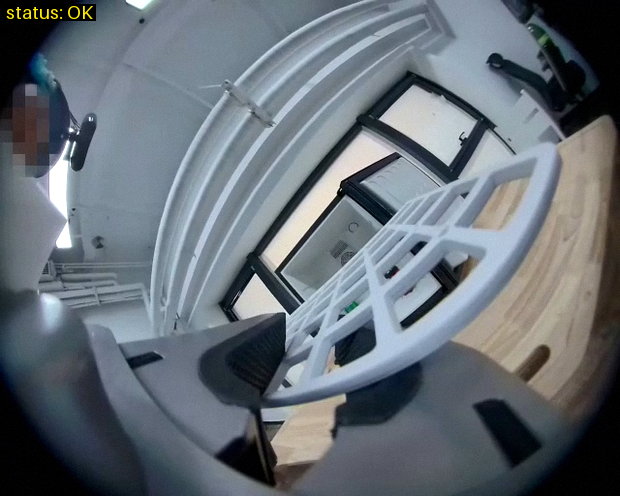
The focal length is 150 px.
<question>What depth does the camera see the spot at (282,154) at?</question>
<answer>38.8 inches</answer>
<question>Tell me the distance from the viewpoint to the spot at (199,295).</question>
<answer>55.6 inches</answer>
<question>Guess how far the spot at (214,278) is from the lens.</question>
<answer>50.7 inches</answer>
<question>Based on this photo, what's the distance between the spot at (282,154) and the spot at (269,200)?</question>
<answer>14.4 inches</answer>
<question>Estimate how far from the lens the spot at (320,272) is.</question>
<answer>27.7 inches</answer>
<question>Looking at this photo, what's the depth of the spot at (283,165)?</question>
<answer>38.1 inches</answer>
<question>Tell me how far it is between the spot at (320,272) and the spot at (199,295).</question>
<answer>62.3 inches</answer>
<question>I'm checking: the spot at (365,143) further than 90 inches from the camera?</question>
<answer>No</answer>
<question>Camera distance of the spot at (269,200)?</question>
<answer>41.8 inches</answer>
